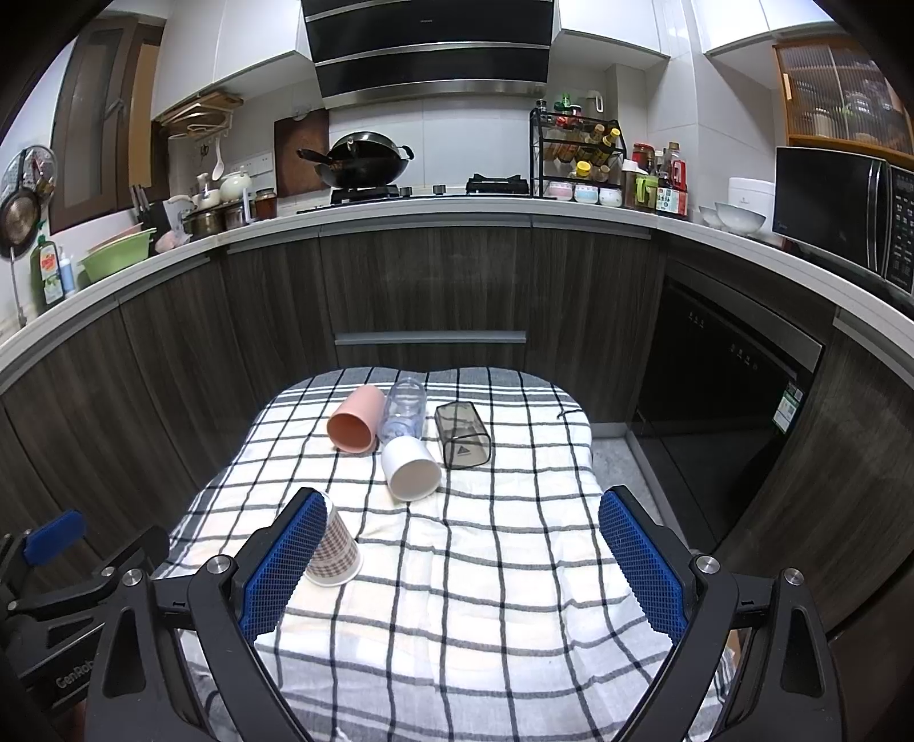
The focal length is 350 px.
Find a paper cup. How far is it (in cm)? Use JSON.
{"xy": [411, 470], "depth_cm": 41.3}
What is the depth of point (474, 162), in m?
1.224
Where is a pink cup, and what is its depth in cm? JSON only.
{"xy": [353, 421], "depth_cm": 52.4}
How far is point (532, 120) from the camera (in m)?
1.067
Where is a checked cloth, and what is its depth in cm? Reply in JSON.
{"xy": [490, 617], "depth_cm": 29.9}
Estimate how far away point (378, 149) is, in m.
0.883
